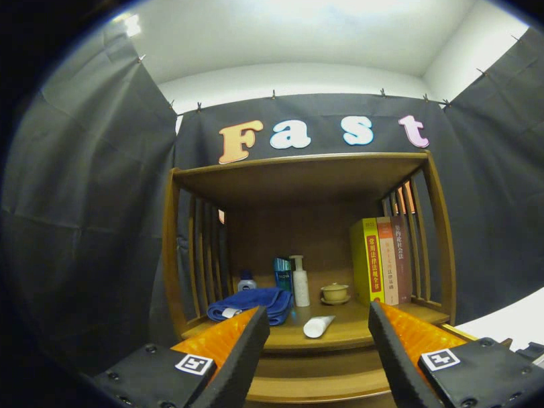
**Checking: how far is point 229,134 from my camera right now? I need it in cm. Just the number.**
143.6

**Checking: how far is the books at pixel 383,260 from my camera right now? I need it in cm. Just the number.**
50.0

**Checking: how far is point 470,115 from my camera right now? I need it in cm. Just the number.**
108.3

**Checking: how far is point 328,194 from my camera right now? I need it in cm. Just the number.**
63.7

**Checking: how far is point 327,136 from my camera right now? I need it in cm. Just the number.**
131.0

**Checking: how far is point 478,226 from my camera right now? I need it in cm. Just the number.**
92.2

